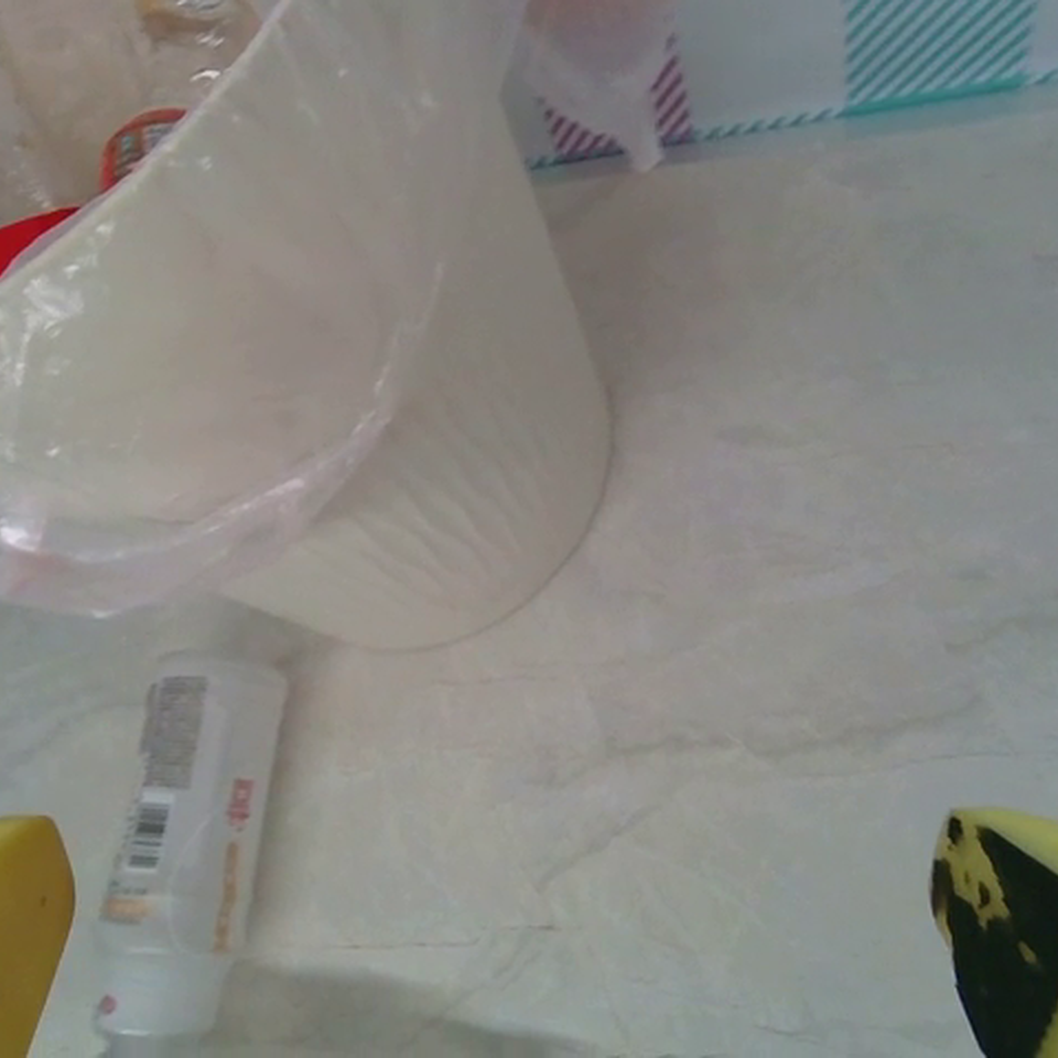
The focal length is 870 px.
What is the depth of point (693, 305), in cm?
47.0
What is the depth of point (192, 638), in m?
0.508
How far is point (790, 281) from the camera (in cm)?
45.3
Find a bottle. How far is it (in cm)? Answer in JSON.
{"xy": [184, 869], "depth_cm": 38.5}
